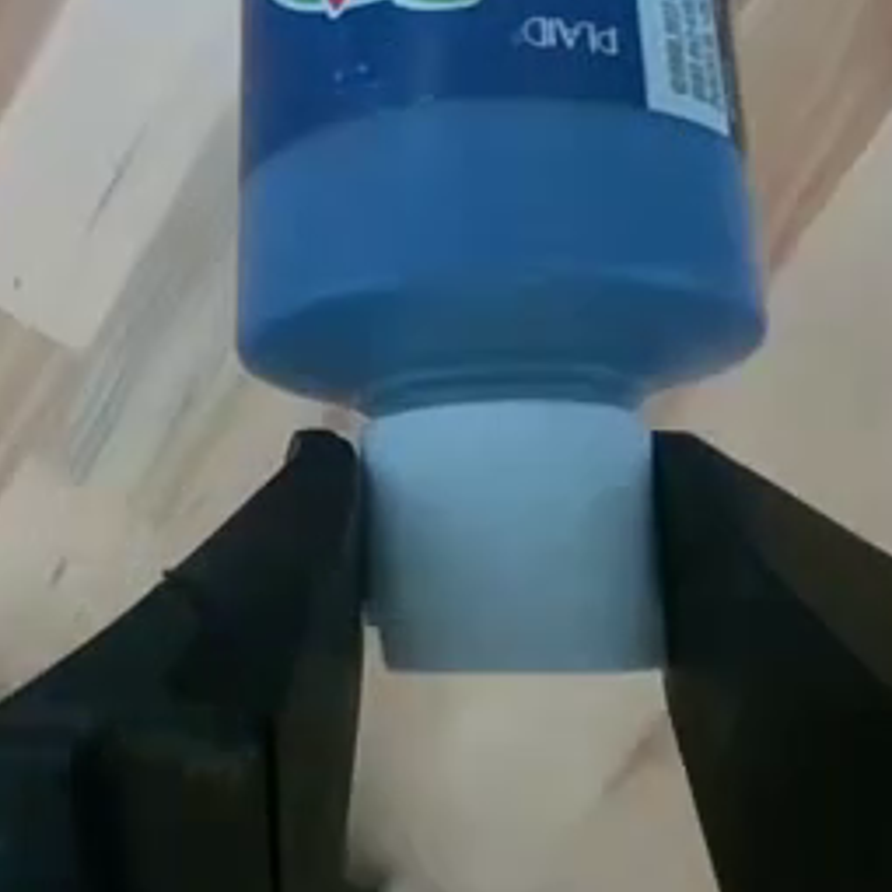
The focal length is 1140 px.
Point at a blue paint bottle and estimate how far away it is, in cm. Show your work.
Position in the image: (477, 33)
Edge pixels: (243, 160), (743, 160)
Size in pixels = 743 - 243 = 500 px
Physical size ≈ 4.1 cm
Depth = focal length × physical size / size in pixels = 1140 × 4.1 / 500 = 9.3 cm
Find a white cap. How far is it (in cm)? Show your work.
Position in the image: (505, 536)
Edge pixels: (503, 404), (519, 673)
Size in pixels = √((519 - 503)² + (673 - 404)²) = 269 px
Physical size ≈ 2.1 cm
Depth = focal length × physical size / size in pixels = 1140 × 2.1 / 269 = 8.9 cm
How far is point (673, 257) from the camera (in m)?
0.086
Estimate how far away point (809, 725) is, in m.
0.069
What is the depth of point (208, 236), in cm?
26.5
